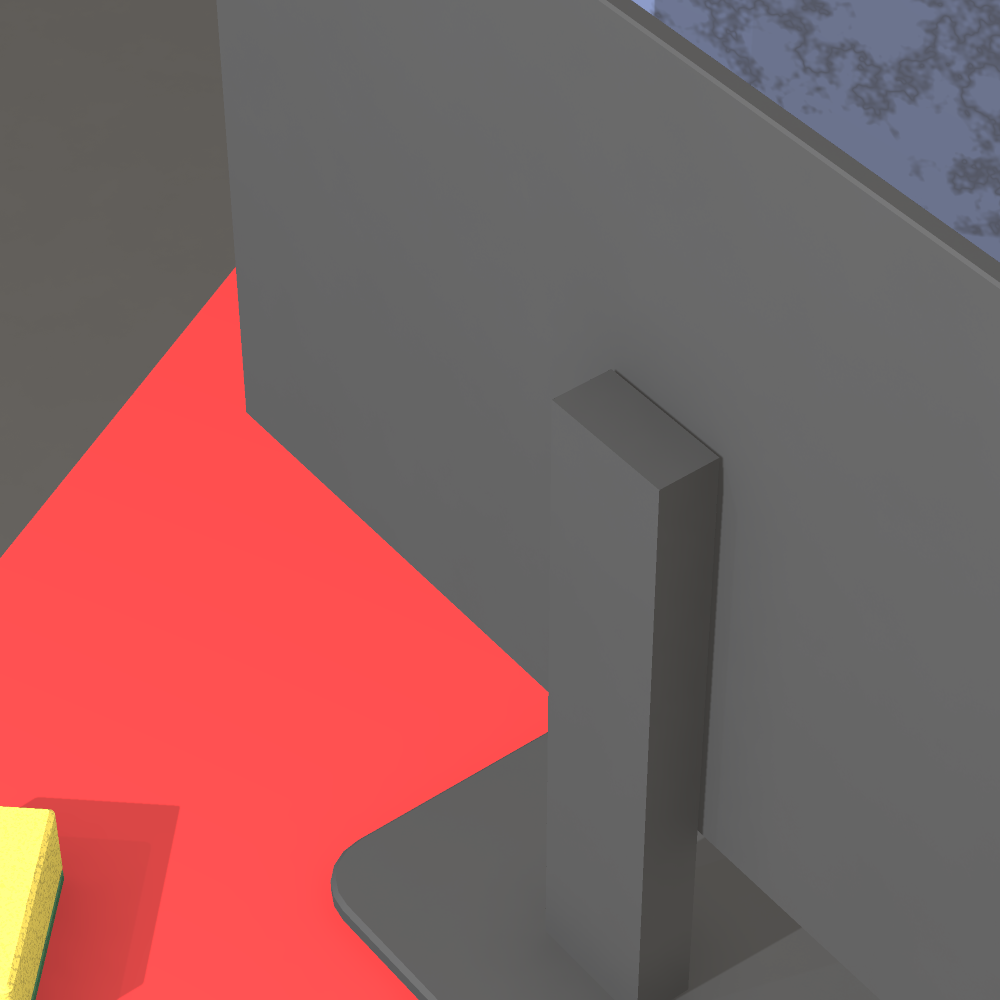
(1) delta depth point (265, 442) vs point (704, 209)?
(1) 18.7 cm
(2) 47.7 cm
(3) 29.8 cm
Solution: 2
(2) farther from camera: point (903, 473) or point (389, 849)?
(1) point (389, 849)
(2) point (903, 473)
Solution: 1
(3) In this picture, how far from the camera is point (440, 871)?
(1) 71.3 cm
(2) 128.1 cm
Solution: 2
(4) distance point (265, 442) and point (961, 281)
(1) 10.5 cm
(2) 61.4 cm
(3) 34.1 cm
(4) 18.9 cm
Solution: 2
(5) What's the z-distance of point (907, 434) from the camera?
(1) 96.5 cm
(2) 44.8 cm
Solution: 1
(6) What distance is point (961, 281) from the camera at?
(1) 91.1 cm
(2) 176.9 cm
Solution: 1
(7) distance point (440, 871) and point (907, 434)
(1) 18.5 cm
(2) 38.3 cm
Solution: 2
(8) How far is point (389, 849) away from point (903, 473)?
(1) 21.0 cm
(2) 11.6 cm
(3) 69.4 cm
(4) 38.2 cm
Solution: 4
